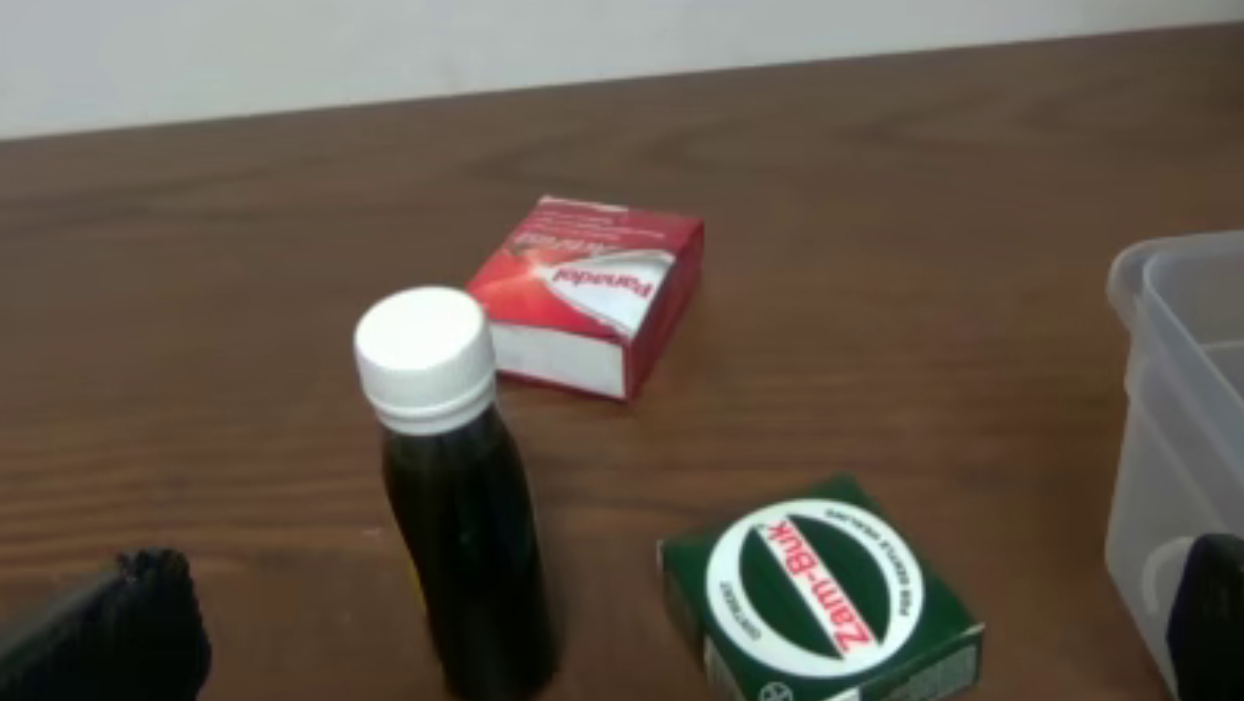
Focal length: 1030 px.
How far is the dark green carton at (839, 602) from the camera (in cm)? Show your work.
Real size ≈ 6.1 cm
Endpoints: (705, 670), (920, 562)
Size in the image = sqrt((920 - 705)^2 + (670 - 562)^2) = 241 px
Depth = focal length * real size / size in the image = 1030 * 6.1 / 241 = 26.1 cm
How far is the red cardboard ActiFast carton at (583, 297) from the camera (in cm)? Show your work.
Real size ≈ 7.8 cm
Endpoints: (472, 281), (678, 311)
Size in the image = sqrt((678 - 472)^2 + (311 - 281)^2) = 208 px
Depth = focal length * real size / size in the image = 1030 * 7.8 / 208 = 38.6 cm
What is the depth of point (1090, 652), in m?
0.27
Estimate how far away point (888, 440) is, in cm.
34.5
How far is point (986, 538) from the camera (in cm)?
30.6
